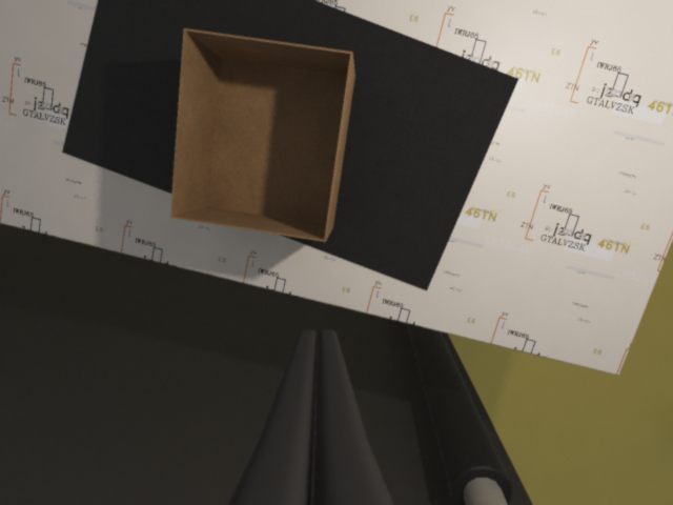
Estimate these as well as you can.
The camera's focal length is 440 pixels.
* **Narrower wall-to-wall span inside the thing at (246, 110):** 0.176 metres
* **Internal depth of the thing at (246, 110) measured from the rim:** 0.120 metres
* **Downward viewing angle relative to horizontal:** 78°
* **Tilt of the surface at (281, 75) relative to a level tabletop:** 0°
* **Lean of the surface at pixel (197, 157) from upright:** 0°
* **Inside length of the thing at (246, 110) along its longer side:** 0.199 metres
